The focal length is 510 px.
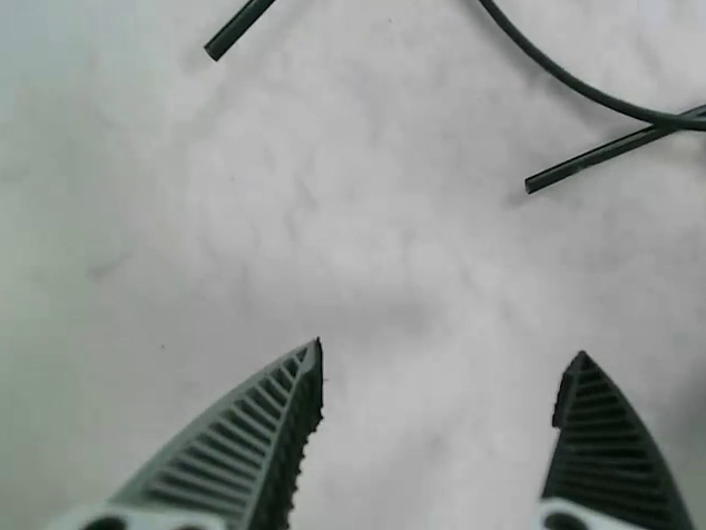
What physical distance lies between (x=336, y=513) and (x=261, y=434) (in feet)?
0.259

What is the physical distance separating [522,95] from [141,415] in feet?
0.495

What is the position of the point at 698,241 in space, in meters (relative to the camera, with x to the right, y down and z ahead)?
(0.098, -0.007, 0.146)

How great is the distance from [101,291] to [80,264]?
1.1 cm

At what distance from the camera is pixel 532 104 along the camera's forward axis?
146 mm

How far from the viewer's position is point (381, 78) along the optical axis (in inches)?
5.84

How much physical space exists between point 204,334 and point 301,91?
0.262 feet

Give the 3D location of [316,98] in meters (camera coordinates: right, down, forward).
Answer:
(-0.011, -0.050, 0.150)

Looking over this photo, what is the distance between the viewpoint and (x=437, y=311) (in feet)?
0.499

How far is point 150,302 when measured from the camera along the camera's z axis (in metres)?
0.158

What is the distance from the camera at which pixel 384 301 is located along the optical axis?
0.501ft

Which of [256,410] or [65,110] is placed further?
[65,110]

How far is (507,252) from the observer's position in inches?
5.90

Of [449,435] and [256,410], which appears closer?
[256,410]

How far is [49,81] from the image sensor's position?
0.511 ft

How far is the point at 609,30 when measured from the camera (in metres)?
0.144

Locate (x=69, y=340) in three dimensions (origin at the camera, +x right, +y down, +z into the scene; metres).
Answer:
(-0.090, 0.024, 0.160)

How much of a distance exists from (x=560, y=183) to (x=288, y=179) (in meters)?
0.079

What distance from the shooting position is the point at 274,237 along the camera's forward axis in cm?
15.4

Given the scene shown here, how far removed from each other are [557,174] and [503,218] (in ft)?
0.061

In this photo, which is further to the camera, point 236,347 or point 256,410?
point 236,347
